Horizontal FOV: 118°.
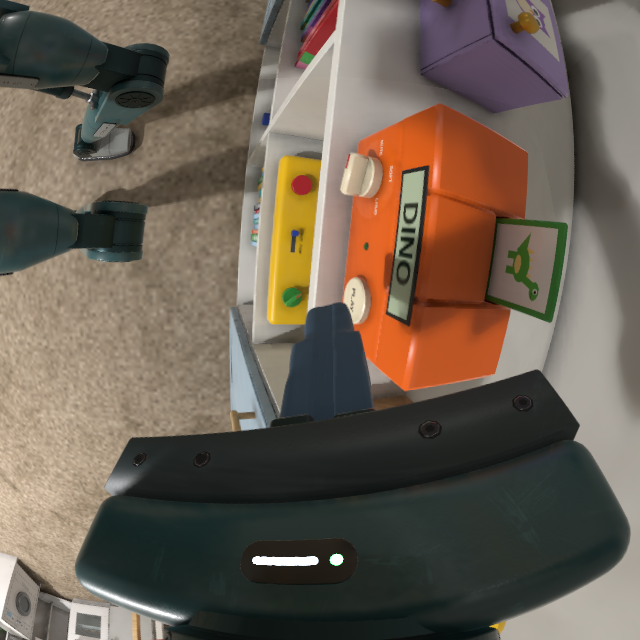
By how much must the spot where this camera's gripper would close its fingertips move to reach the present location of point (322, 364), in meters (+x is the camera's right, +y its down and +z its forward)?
(-0.005, 0.014, -0.046)

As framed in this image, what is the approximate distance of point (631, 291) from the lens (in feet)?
0.924

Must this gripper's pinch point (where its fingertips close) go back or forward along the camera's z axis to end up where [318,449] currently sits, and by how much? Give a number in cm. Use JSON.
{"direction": "back", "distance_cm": 9.4}

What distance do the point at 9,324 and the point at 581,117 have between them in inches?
62.98

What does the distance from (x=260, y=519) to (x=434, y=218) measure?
0.503ft

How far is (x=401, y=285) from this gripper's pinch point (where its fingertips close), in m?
0.052

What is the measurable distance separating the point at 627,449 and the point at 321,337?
1.674 feet

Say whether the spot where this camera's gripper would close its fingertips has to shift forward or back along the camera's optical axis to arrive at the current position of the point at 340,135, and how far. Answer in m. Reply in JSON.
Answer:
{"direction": "forward", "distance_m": 0.067}

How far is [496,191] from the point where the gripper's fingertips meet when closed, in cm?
13.1

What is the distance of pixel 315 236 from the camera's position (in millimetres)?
249

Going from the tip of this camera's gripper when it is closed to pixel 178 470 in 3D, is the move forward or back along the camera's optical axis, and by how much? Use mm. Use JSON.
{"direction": "back", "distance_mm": 92}

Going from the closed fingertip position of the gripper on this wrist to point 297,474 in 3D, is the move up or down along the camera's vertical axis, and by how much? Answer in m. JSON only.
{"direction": "down", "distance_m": 0.029}

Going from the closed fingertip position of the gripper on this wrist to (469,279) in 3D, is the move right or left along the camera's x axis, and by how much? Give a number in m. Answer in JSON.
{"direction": "right", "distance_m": 0.083}

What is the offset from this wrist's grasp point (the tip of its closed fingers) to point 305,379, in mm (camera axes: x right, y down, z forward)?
(-10, 18, -52)

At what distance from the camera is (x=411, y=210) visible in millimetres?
162

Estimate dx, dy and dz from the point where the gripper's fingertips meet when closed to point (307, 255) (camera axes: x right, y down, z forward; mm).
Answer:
(-28, -117, 393)

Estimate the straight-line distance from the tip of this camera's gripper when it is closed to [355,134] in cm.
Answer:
17.1

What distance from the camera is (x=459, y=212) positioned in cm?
15.3

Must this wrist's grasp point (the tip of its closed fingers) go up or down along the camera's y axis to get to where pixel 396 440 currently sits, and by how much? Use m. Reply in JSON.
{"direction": "down", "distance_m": 0.022}

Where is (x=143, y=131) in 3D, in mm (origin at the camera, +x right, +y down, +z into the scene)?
(-533, -569, 706)
